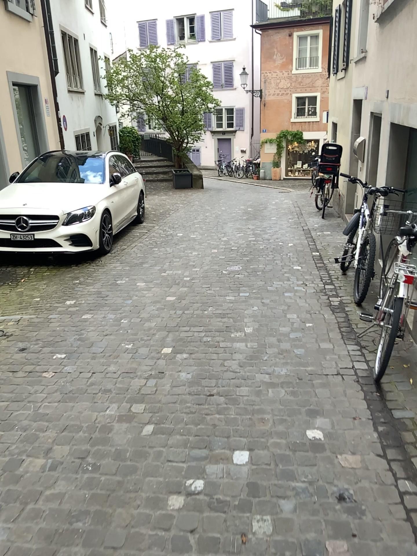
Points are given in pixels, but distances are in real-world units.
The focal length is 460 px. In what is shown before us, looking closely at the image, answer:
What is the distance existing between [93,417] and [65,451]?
318mm

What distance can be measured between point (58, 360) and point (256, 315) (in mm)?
1691

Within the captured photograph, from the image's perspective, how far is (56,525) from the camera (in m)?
1.88

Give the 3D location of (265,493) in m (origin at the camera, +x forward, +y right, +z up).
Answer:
(2.02, 0.25, -0.97)

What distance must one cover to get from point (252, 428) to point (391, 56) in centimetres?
372

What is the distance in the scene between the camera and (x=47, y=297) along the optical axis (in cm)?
483

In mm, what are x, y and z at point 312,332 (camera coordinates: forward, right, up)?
(3672, 837, -481)

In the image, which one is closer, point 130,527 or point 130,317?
point 130,527

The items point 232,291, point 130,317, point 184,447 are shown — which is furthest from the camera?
point 232,291

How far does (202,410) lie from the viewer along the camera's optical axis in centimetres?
266

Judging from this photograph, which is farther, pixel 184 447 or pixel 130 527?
pixel 184 447

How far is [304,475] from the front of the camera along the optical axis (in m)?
2.12

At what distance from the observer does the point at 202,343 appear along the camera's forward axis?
3568 mm

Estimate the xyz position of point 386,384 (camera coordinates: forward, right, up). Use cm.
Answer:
(284, 110, -69)

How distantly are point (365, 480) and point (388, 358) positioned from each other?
100 centimetres

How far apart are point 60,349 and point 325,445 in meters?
2.13

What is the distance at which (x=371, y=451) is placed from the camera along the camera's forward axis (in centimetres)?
227

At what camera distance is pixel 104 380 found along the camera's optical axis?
3.06 metres

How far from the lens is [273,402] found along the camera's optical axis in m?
2.73

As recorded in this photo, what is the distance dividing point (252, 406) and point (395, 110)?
314 cm

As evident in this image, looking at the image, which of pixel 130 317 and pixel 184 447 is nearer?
pixel 184 447

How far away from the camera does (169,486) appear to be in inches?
81.7

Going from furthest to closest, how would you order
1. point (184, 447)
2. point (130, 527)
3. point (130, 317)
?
point (130, 317), point (184, 447), point (130, 527)
